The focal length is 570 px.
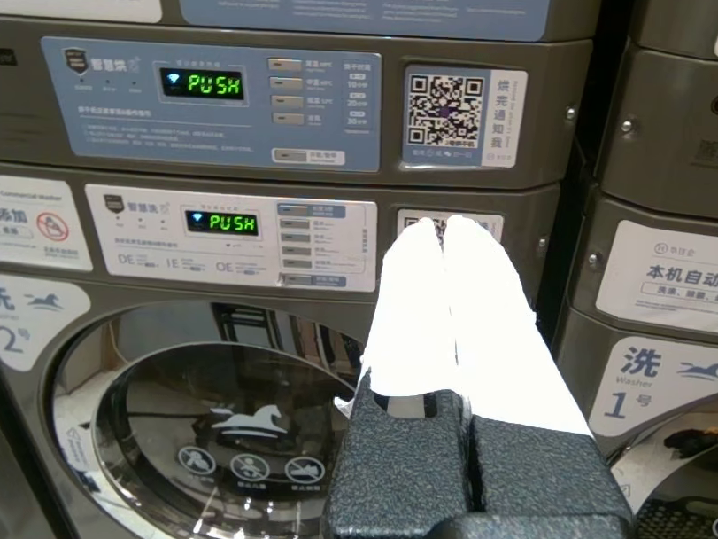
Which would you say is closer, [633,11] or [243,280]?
[633,11]

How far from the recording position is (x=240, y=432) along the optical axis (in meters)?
0.758

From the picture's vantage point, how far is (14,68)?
498 mm

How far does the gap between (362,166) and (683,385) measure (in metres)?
0.401

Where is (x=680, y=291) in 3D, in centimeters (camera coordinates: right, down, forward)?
(30.0, 2.0, 51.8)

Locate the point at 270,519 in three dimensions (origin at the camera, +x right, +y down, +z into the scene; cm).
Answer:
(-12.8, 36.0, 84.2)

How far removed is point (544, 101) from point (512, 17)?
75mm

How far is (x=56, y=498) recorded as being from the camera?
980 millimetres

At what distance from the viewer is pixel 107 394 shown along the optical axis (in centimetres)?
74.2

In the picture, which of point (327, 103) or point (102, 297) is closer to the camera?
point (327, 103)

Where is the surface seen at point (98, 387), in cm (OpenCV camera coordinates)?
(-32.4, 14.7, 73.5)

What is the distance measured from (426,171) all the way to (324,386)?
0.311m

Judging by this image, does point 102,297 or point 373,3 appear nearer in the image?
point 373,3

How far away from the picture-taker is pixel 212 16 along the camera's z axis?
1.479 ft

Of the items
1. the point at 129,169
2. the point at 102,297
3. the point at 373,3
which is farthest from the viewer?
the point at 102,297

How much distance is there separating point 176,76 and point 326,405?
41.8cm

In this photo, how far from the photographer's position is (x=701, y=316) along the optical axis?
0.527 metres

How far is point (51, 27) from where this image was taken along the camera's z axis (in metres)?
0.472

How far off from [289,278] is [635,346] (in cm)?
35.6

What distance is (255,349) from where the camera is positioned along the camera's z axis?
673mm

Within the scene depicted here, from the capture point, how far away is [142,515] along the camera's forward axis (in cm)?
85.6

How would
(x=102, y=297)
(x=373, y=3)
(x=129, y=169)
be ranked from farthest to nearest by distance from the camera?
1. (x=102, y=297)
2. (x=129, y=169)
3. (x=373, y=3)

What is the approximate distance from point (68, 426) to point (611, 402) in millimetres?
686
